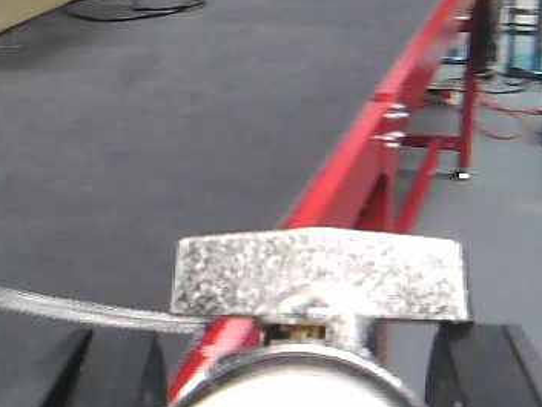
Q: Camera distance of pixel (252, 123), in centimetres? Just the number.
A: 111.9
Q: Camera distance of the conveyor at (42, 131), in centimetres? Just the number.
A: 112.3
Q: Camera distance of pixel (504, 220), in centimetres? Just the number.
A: 230.3
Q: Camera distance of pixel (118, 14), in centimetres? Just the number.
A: 182.3
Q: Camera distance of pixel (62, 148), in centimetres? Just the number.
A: 106.1
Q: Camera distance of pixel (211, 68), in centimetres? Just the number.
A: 136.6
